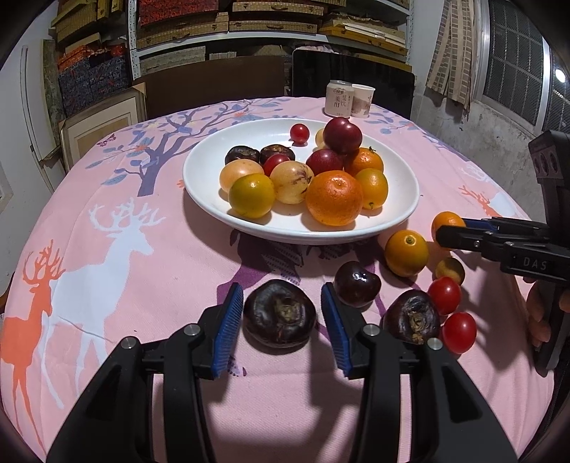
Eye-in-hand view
Give me the depth of point 357,79.
1. 109.7 cm 2. 55.9 cm 3. 39.9 cm 4. 78.3 cm
=> 1.
which is nearer, point 336,152 or point 335,102
1. point 335,102 2. point 336,152
=> 2.
what depth is point 434,346 at
1. 2.8 cm 2. 6.0 cm
=> 2.
i need the depth for point 316,50
1. 152.3 cm 2. 100.6 cm 3. 66.5 cm 4. 230.4 cm
=> 2.
